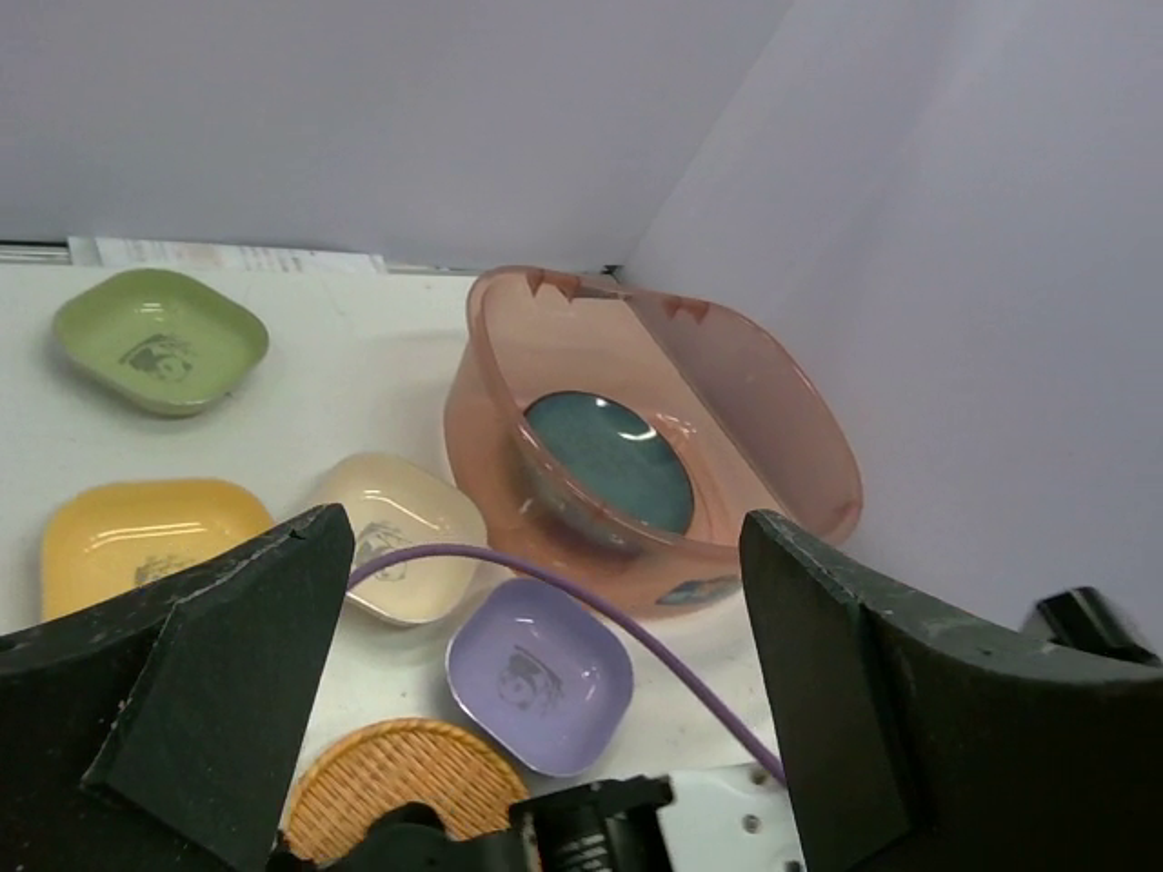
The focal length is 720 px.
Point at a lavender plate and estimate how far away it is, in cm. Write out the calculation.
Location: (538, 671)
Endpoints: (473, 614), (610, 736)
Size in the image = sqrt((610 - 473)^2 + (736 - 614)^2) = 183 px
Physical size: about 14.4 cm
Distance from the camera = focal length * physical size / size in the image = 720 * 14.4 / 183 = 56.7 cm
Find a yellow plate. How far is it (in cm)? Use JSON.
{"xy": [122, 536], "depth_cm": 49.9}
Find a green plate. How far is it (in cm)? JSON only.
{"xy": [155, 335], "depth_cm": 62.7}
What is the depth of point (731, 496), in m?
0.858
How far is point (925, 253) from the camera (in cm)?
79.0
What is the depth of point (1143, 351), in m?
0.654
